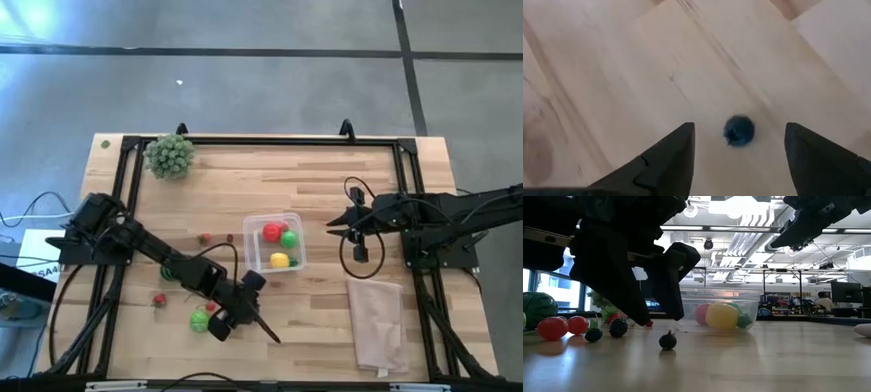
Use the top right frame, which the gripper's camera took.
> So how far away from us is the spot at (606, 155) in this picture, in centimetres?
About 14.4 centimetres
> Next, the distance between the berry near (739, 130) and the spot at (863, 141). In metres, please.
About 0.064 metres
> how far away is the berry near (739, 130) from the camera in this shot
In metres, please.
About 0.127 metres
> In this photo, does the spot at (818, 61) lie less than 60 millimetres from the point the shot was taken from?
No
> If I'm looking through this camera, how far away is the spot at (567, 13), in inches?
About 6.7 inches
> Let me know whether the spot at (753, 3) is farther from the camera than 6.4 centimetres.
Yes
